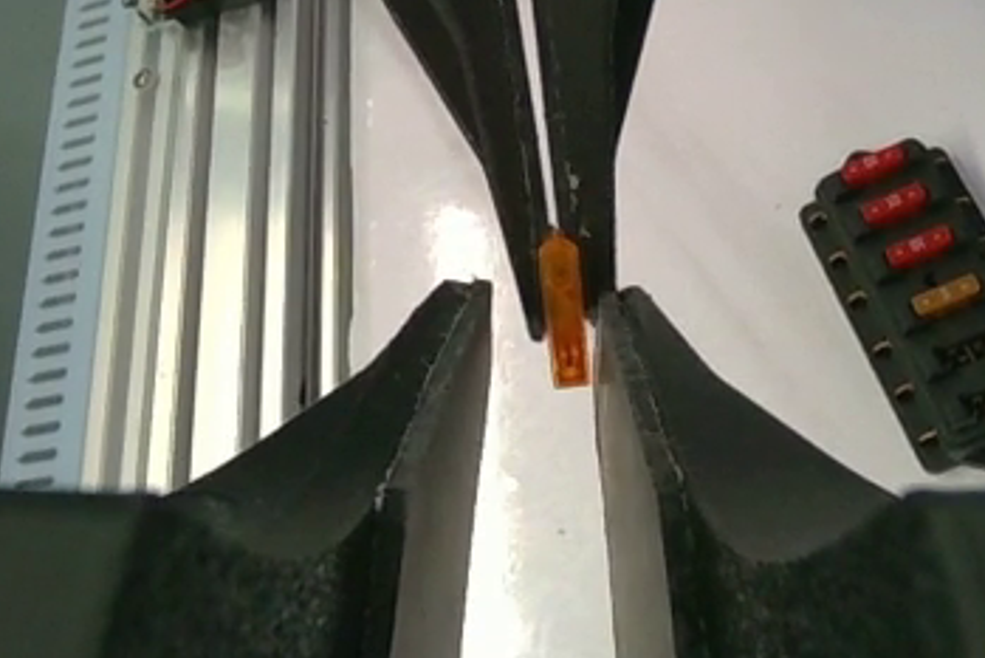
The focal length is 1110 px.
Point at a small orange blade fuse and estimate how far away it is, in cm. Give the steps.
Position in the image: (563, 280)
Edges: (557, 232), (570, 384)
Size in pixels = √((570 - 557)² + (384 - 232)²) = 153 px
Physical size ≈ 2.1 cm
Depth = focal length × physical size / size in pixels = 1110 × 2.1 / 153 = 15.2 cm
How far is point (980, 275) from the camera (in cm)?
32.5
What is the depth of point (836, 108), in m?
0.395
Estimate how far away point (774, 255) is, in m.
0.380
